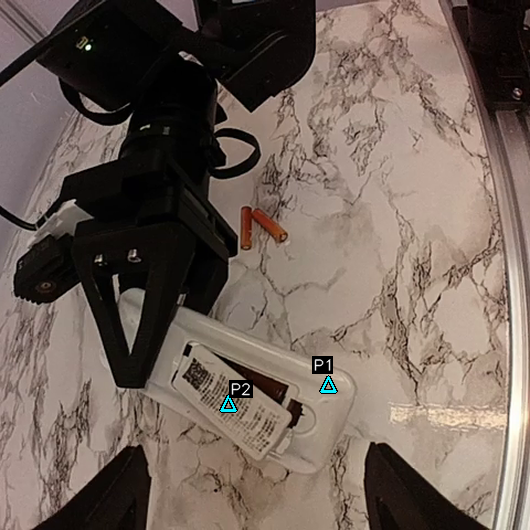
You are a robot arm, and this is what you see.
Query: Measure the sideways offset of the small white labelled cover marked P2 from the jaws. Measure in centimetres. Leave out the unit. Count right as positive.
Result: -1.1
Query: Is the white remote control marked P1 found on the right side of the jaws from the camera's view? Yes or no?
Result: yes
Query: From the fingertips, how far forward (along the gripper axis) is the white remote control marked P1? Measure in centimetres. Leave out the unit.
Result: 5.0
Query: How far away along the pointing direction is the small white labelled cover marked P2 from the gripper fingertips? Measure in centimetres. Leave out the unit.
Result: 5.2
